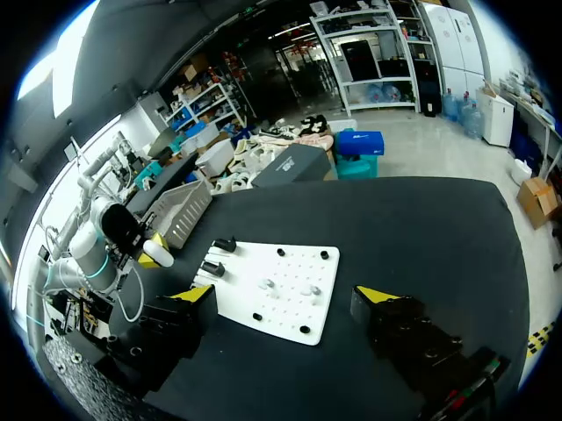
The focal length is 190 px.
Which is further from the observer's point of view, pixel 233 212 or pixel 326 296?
pixel 233 212

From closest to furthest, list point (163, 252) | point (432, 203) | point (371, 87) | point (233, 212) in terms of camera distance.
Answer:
point (163, 252) < point (432, 203) < point (233, 212) < point (371, 87)

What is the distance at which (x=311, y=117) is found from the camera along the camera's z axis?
127.2 cm

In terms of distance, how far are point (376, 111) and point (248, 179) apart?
2.627 m

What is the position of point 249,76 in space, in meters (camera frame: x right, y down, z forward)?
(-0.737, -3.033, 2.993)

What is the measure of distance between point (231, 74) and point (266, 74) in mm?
901

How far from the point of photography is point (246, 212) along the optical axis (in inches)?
18.55

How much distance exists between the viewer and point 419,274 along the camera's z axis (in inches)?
8.22

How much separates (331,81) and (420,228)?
12.804 ft

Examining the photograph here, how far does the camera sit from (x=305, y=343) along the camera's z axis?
8.31 inches

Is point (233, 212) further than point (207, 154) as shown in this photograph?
No

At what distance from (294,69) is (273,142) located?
3.160 meters

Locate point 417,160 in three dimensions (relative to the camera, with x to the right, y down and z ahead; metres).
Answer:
(1.272, -0.579, 1.376)

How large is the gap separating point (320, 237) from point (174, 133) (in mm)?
4408

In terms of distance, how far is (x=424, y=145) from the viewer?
4.803ft

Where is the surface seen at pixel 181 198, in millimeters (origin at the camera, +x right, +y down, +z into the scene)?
(-438, -92, 694)

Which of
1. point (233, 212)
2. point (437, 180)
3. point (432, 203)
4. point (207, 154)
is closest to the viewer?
point (432, 203)

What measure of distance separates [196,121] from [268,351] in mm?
4462

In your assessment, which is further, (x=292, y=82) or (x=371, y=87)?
(x=292, y=82)

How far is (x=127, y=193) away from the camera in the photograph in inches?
88.24

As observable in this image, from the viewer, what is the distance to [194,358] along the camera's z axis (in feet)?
0.813

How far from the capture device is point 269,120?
3689mm

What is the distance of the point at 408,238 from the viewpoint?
25.2cm
